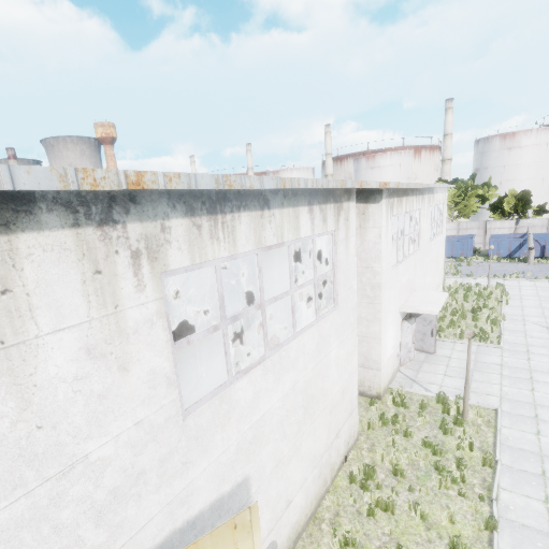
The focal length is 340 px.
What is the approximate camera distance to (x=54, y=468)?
3.10 metres

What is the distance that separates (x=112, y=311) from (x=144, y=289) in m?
0.47

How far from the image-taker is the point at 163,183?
3684mm

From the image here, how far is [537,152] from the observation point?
66.5 meters

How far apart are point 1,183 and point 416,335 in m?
18.0

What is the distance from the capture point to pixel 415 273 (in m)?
17.6

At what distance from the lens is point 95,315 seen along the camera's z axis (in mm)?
3452

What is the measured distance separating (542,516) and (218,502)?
8140mm

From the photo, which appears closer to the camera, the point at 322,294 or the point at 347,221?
the point at 347,221

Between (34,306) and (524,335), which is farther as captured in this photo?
(524,335)

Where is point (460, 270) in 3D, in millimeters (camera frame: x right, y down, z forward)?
(17716, -297, 34141)

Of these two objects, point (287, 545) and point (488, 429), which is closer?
point (287, 545)

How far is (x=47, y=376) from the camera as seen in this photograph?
3.06 metres

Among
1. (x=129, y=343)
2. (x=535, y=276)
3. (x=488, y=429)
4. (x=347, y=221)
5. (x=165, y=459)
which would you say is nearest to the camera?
(x=129, y=343)

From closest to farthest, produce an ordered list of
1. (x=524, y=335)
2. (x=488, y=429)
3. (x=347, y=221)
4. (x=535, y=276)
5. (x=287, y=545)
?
(x=287, y=545) → (x=347, y=221) → (x=488, y=429) → (x=524, y=335) → (x=535, y=276)

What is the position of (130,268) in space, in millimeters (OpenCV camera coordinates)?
(-1629, -67, 3803)

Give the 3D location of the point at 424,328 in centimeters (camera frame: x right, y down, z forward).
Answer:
(732, 268, 1714)

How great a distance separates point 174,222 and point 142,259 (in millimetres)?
677

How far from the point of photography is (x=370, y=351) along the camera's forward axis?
43.4 ft

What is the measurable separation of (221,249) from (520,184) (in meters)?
79.5

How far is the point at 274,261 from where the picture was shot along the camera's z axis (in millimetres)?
11380

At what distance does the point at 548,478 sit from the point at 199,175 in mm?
11790

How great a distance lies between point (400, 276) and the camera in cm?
1488
